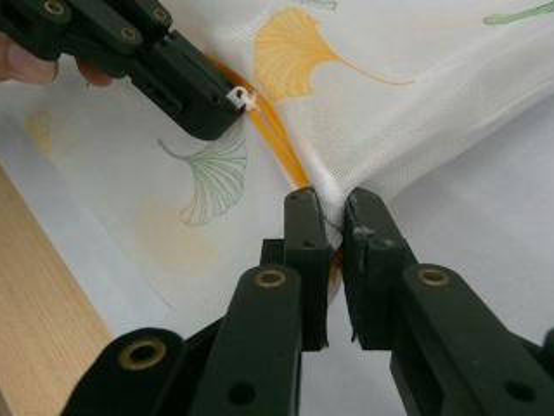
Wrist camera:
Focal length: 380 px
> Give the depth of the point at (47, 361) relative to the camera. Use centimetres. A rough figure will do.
20 centimetres
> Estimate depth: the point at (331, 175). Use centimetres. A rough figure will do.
10 centimetres
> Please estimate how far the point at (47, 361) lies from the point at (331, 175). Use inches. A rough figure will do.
7 inches
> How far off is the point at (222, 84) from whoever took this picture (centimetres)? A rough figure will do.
15 centimetres
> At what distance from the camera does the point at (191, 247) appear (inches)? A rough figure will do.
7 inches
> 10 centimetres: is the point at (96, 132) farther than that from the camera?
yep
